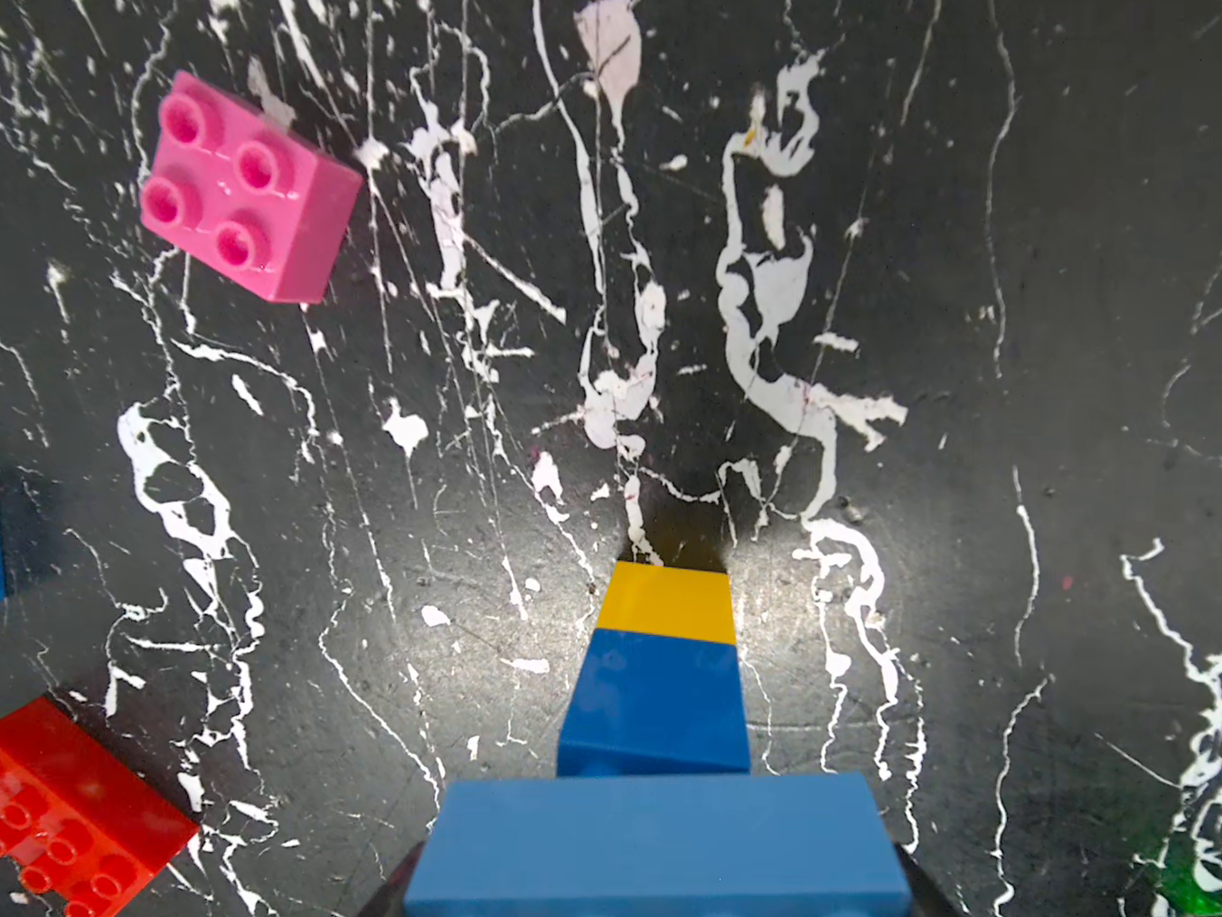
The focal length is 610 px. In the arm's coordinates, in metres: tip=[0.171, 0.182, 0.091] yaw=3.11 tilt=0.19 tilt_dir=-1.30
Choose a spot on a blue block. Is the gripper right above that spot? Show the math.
Blue block: at (659, 713)
Going straight down, the gripper lands at: (672, 869)
Offset right in the image ≈ -0.004 m
Offset up in the image ≈ 0.012 m
Image right, in the arm's axes = (cos(yaw), sin(yaw)) = (cos(3.11), sin(3.11)) = (-1.000, 0.032)
Image up, in the arm's axes = (-sin(yaw), cos(yaw)) = (-0.032, -1.000)
Move = offset right × image right + offset up × image up = -0.004 × (-1.000, 0.032) + 0.012 × (-0.032, -1.000) = (0.004, -0.012) m
Target = tip + move = (0.171, 0.182) + (0.004, -0.012) = (0.175, 0.170) m
Length of the move = √(0.004² + (-0.012)²) = 0.013 m
Lined up (within 0.02 m)? 0.013 < 0.02, so yes
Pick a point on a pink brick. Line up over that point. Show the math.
Pink brick: at (249, 201)
Going straight down, the gripper lands at: (672, 869)
Offset right in the image ≈ -0.097 m
Offset up in the image ≈ 0.102 m
Image right, in the arm's axes = (cos(yaw), sin(yaw)) = (cos(3.11), sin(3.11)) = (-1.000, 0.032)
Image up, in the arm's axes = (-sin(yaw), cos(yaw)) = (-0.032, -1.000)
Move = offset right × image right + offset up × image up = -0.097 × (-1.000, 0.032) + 0.102 × (-0.032, -1.000) = (0.094, -0.105) m
Target = tip + move = (0.171, 0.182) + (0.094, -0.105) = (0.265, 0.077) m
Length of the move = √(0.094² + (-0.105)²) = 0.141 m
Already lined up (within 0.02 m)? 0.141 ≥ 0.02, so no
